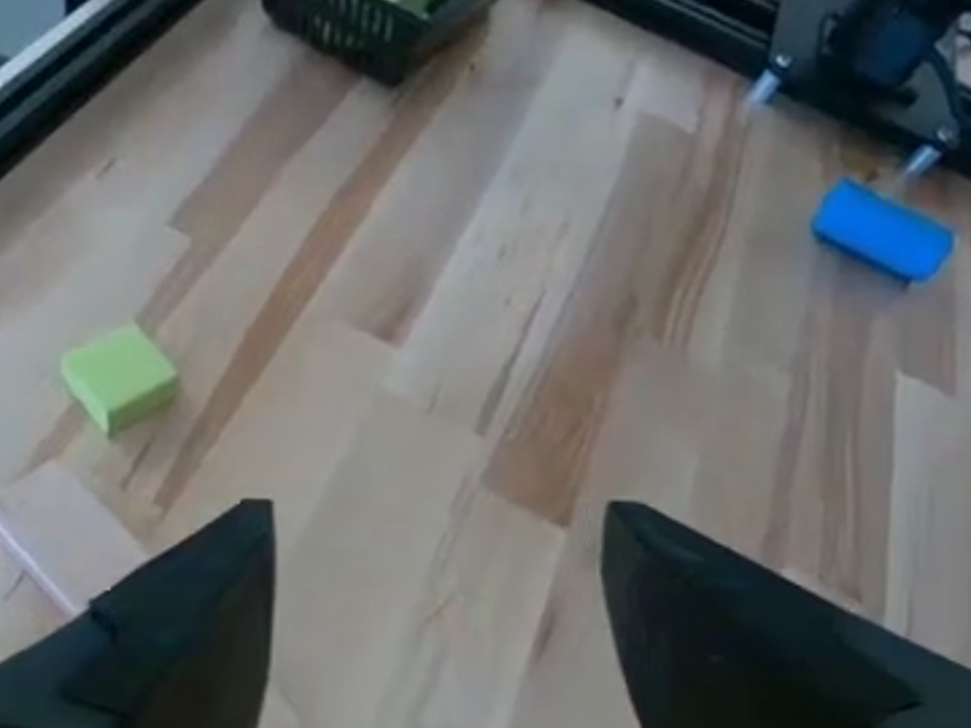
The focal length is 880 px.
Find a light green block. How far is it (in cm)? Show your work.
Pixel: (120, 378)
Edge pixels: (78, 402), (162, 353)
Size in pixels = √((162 - 78)² + (402 - 353)²) = 97 px
Real size ≈ 3.5 cm
Depth = focal length × real size / size in pixels = 880 × 3.5 / 97 = 31.8 cm
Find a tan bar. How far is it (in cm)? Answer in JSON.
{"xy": [60, 543], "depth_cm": 28.0}
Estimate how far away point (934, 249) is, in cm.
46.4
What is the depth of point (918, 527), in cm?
38.3
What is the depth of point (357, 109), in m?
0.46
